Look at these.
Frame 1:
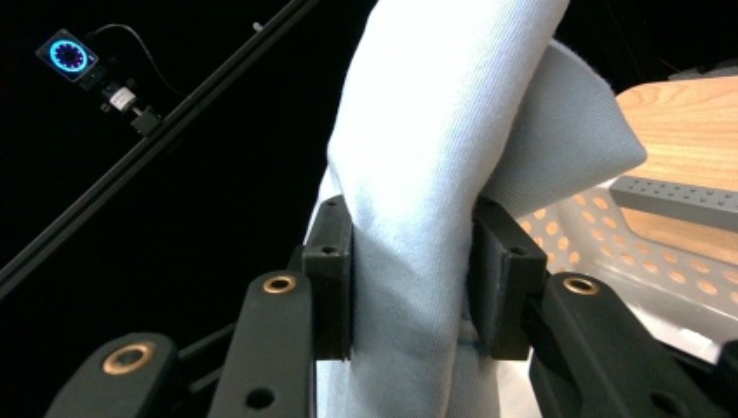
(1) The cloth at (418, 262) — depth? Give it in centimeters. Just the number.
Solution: 7.8
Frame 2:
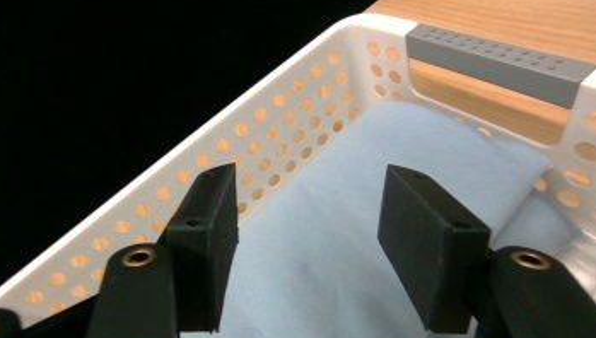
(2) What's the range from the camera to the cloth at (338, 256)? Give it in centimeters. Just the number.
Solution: 15.9
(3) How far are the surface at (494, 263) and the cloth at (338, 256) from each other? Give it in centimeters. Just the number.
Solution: 9.2
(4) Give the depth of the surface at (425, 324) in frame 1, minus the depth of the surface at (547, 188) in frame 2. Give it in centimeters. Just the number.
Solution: -9.8
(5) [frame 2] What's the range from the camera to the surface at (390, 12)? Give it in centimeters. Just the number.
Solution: 34.9
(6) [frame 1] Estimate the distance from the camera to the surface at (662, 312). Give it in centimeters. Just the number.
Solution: 20.7
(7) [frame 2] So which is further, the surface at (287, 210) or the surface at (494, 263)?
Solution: surface at (287, 210)
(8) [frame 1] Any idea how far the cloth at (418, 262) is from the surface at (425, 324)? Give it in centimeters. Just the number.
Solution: 1.3
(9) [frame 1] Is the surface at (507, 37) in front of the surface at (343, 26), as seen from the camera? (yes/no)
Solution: yes
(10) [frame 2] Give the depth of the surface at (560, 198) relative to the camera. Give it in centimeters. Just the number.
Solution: 17.3
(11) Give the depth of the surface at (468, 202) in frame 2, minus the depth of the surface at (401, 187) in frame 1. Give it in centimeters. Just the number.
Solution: 6.9
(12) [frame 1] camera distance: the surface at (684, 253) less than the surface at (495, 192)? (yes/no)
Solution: no
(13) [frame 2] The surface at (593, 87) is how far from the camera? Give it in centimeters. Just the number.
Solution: 13.6
